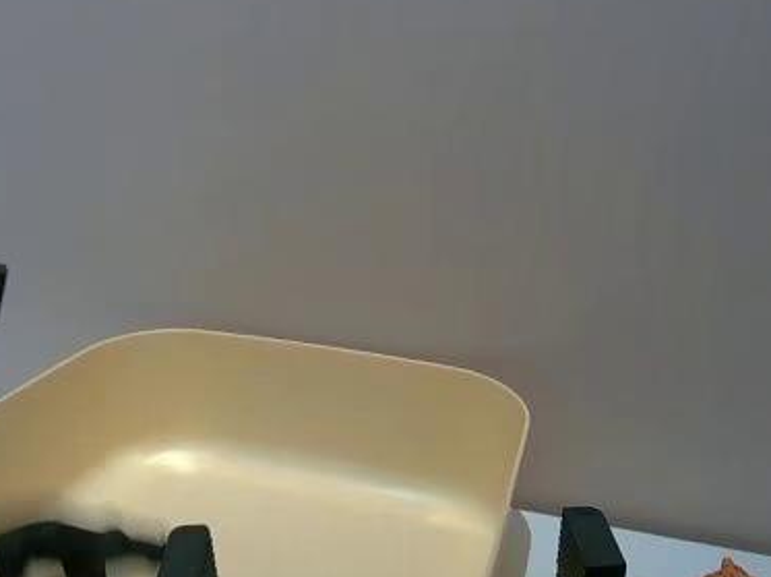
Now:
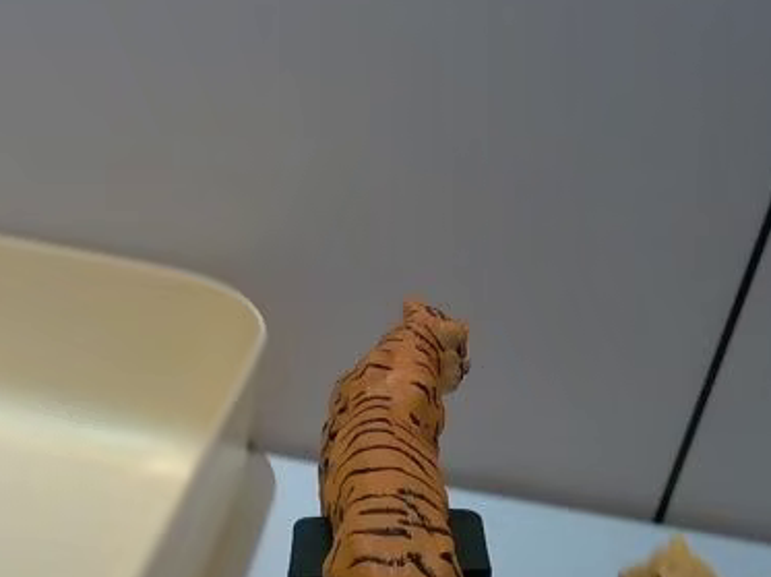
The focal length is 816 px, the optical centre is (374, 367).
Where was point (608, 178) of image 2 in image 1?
out of view
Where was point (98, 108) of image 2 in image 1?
[398, 248]
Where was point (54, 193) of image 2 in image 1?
[362, 310]
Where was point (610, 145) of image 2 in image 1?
out of view
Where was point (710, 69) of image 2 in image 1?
out of view
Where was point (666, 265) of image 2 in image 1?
out of view
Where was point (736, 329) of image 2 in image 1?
out of view
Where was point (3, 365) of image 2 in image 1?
[321, 438]
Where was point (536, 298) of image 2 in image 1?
[749, 382]
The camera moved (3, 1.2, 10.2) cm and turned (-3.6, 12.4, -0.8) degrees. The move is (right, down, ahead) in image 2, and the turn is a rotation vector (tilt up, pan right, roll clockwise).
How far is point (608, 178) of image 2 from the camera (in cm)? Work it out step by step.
Match in image 1: out of view, so can't triangulate
Depth by eye ≈ 32.2 cm
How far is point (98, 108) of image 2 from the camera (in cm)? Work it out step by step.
Match in image 1: (398, 248)
Lens distortion: small
Without the rotation = (398, 248) rotated by (3.6, -12.4, 0.8) degrees = (221, 191)
Disparity in x = 221 - 98 = 123 px
Pixels from centre = 221 - 374 = -153 px
Depth = (focal length · move right - pixels from centre · move ahead) / disparity = (816 · 3 - (-153) · 10.2) / 123 = (2448 - (-1560.6)) / 123 = 4008.6 / 123 = 32.6 cm
